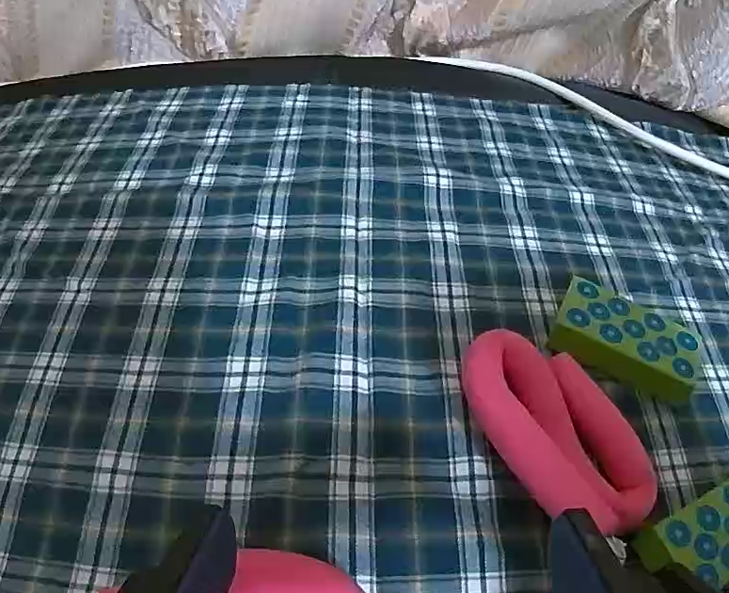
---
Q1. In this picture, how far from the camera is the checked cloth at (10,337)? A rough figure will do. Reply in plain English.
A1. The checked cloth at (10,337) appears at a camera distance of 20cm.

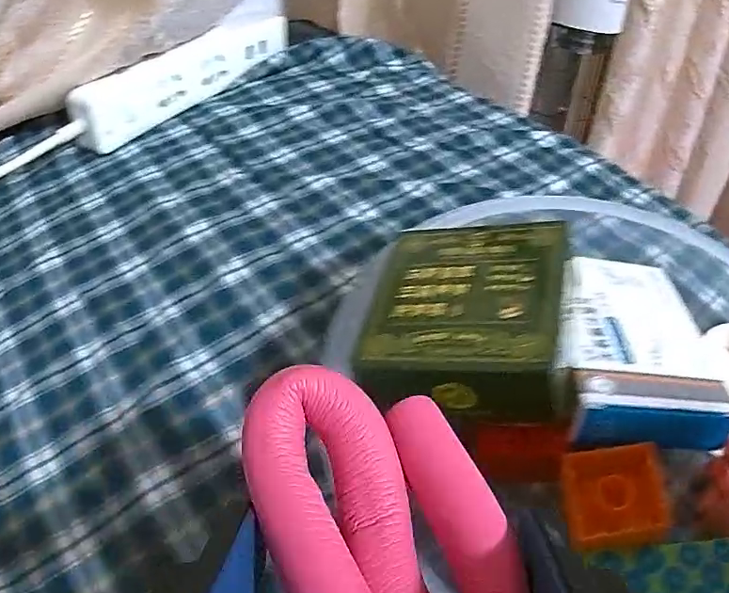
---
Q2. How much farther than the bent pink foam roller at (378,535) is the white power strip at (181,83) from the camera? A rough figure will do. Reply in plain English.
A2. Taking the bent pink foam roller at (378,535) as the reference, the white power strip at (181,83) is farther away by 28cm.

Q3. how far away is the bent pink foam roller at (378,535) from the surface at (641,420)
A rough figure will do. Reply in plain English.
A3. The vector from the surface at (641,420) to the bent pink foam roller at (378,535) has a length of 11cm.

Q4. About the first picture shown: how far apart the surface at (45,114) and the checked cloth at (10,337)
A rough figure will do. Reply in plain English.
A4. The estimated distance from the checked cloth at (10,337) to the surface at (45,114) is 19cm.

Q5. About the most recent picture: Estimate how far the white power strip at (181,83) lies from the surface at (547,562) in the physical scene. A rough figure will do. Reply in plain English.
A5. Measured point to point, the surface at (547,562) and the white power strip at (181,83) are 39cm apart.

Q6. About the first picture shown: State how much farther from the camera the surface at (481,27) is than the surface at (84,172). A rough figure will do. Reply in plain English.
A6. Compared with the surface at (84,172), the surface at (481,27) is farther from the lens by 7cm.

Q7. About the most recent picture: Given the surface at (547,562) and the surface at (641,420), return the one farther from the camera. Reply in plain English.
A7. From the camera's viewpoint, the farther of the surface at (547,562) and the surface at (641,420) is the surface at (641,420).

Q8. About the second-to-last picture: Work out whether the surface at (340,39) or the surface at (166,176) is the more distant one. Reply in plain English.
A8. Of the surface at (340,39) and the surface at (166,176), the camera is farther from the surface at (340,39).

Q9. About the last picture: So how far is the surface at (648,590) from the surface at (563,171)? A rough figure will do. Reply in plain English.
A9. The distance of the surface at (648,590) from the surface at (563,171) is about 26cm.

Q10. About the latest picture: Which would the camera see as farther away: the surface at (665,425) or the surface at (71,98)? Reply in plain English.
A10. Ranking the surface at (665,425) and the surface at (71,98) by depth, the farther comes out as the surface at (71,98).

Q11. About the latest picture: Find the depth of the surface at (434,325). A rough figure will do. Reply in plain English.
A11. The distance between the lens and the surface at (434,325) is 18cm.

